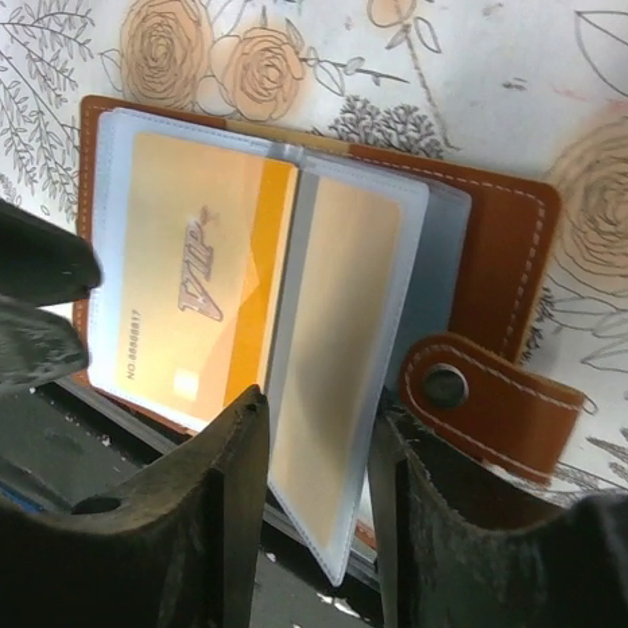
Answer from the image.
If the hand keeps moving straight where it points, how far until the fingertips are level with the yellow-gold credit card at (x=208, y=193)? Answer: 57 mm
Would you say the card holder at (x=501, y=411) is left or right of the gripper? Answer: right
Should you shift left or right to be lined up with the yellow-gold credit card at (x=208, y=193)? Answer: left
